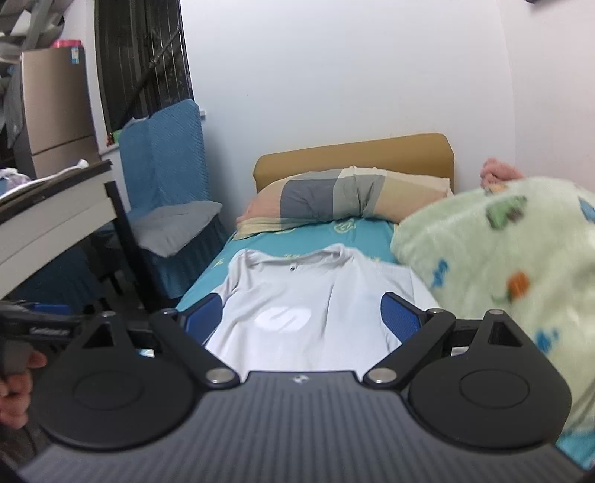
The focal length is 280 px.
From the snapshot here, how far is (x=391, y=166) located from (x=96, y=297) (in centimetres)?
139.2

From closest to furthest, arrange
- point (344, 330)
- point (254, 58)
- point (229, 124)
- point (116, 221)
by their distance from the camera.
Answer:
1. point (344, 330)
2. point (116, 221)
3. point (254, 58)
4. point (229, 124)

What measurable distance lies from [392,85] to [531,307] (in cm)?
103.2

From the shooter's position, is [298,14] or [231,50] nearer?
[298,14]

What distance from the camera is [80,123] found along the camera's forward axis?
1.33 metres

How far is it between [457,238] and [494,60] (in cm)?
102.3

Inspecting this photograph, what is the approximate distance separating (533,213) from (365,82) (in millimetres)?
940

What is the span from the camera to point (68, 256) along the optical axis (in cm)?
85.6

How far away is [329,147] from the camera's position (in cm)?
111.1

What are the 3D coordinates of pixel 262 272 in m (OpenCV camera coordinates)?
(-0.091, 0.091, 0.616)

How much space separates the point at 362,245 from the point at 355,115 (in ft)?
2.20

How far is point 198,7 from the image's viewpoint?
3.298 feet

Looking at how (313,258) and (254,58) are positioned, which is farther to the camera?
(254,58)

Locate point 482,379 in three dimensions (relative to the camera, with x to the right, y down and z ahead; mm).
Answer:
(42, 35, 48)

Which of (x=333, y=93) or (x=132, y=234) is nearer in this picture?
(x=132, y=234)

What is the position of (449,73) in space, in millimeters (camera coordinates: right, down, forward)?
(613, -664, 901)

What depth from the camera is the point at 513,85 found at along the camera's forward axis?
2.669 ft

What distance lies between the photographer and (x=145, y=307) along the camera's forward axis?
1.17 metres

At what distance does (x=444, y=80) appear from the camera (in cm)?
92.1

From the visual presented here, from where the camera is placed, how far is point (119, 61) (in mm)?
1309

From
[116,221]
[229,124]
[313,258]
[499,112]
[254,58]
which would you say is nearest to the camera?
[313,258]

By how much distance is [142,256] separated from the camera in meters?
0.88

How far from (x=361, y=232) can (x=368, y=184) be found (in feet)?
0.51
